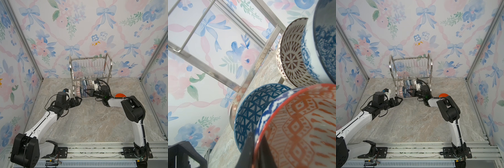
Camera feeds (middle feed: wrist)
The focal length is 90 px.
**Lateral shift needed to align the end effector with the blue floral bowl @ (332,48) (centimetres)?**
right by 12 cm

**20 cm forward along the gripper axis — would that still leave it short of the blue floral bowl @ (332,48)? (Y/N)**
N

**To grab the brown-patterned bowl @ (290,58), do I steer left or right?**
right

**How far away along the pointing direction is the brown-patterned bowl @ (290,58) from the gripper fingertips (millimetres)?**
roughly 138 mm

